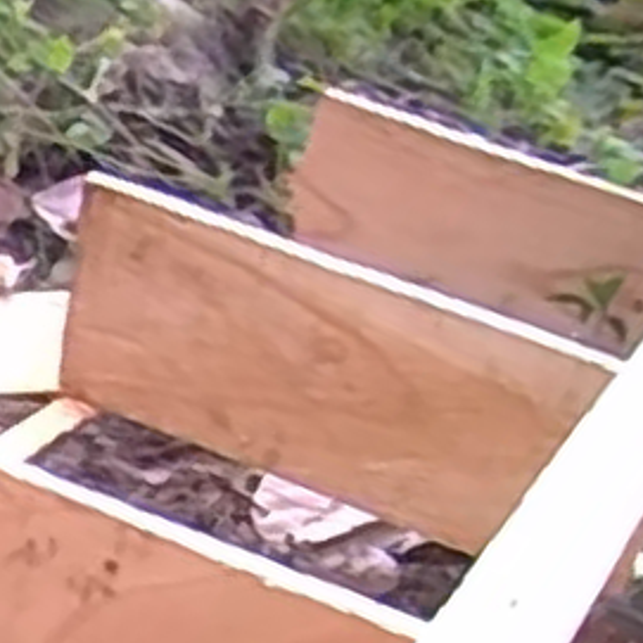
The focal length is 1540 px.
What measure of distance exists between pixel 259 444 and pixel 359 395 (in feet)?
0.211

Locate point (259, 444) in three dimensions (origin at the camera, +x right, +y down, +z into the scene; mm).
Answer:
(-31, 63, 780)

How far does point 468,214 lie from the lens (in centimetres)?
102.9

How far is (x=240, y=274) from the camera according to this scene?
0.750 meters

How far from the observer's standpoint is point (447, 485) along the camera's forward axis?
0.751 metres

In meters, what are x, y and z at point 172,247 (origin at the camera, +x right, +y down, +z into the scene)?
(-0.073, -0.036, 0.755)

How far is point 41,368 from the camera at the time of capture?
933 mm

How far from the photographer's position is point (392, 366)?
741mm

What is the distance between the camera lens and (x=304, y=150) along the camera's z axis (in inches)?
42.64

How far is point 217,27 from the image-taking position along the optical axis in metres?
1.302

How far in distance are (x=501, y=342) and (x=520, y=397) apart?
0.028 metres

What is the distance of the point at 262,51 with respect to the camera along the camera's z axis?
1.273 m

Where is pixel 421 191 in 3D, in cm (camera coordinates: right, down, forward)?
(6.5, -8.5, 103.4)

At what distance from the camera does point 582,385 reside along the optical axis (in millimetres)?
701

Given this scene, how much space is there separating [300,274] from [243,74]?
0.533 meters

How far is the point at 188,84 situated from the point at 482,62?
1.186 feet
